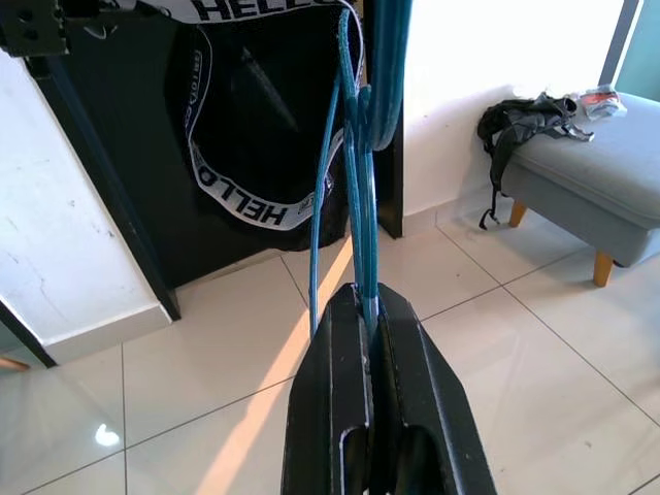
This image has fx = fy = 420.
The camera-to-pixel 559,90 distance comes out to 126.0 centimeters.
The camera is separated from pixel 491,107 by 119.7 centimeters.
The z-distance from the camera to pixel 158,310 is 117.4 centimeters.
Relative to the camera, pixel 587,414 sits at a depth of 87.3 centimeters.
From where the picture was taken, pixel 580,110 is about 115.5 centimeters away.
